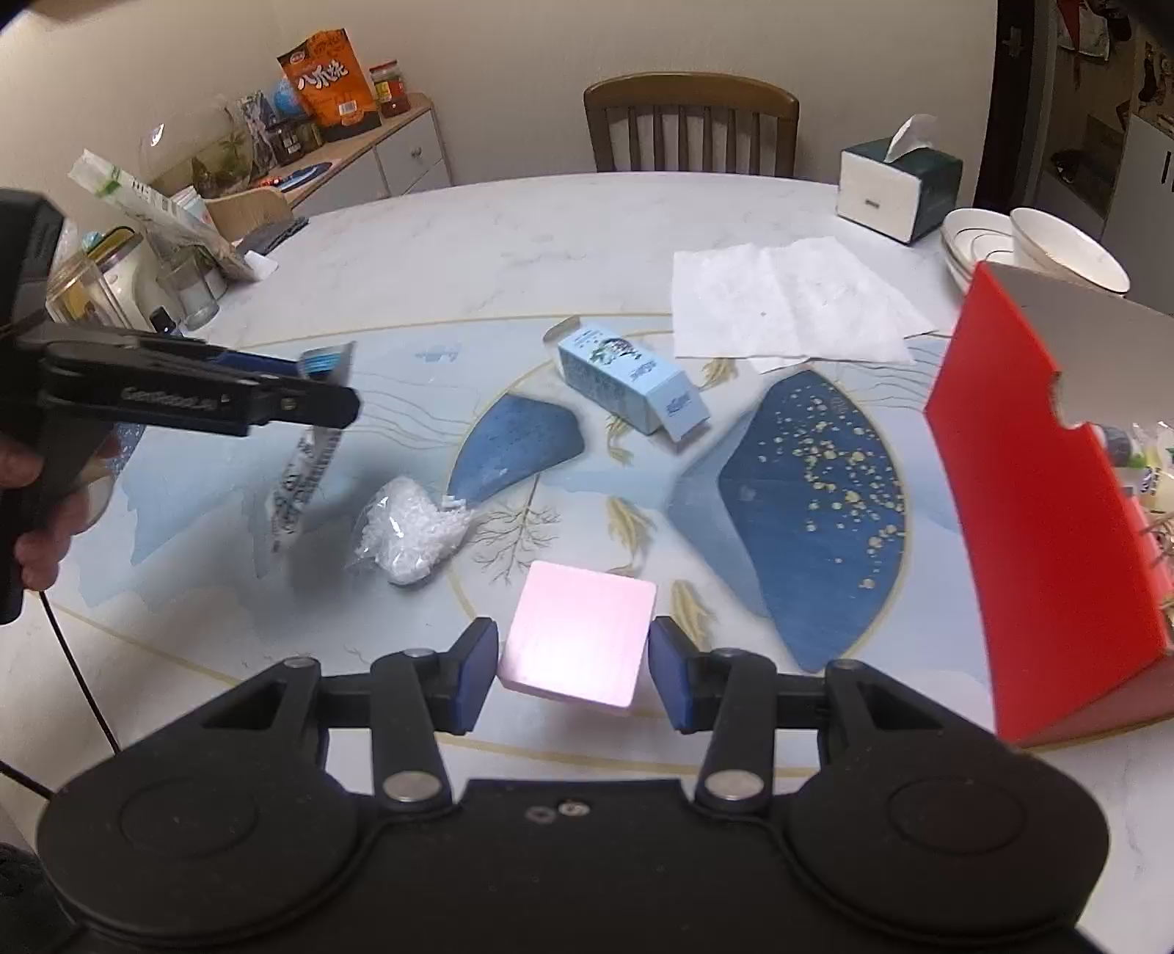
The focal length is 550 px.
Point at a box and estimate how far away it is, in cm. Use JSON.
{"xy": [621, 376], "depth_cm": 28.3}
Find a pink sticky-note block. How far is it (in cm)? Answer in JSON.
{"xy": [577, 637], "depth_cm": 15.1}
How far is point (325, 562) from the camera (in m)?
0.28
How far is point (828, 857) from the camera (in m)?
0.04
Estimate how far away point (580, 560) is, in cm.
25.7
